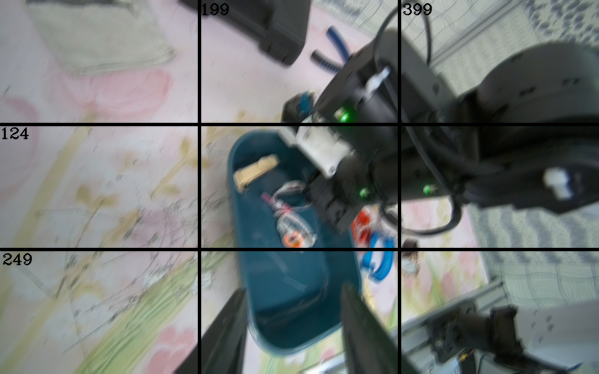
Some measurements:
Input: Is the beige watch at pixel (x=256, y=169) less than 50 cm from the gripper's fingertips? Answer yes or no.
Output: yes
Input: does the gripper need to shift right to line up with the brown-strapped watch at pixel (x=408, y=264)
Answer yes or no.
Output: yes
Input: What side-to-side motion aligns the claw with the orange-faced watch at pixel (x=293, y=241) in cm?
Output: The side offset from the fingertips to the orange-faced watch at pixel (x=293, y=241) works out to 0.3 cm left.
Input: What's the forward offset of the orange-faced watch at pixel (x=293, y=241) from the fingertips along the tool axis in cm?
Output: The approach depth from the fingertips to the orange-faced watch at pixel (x=293, y=241) is about 16.8 cm.
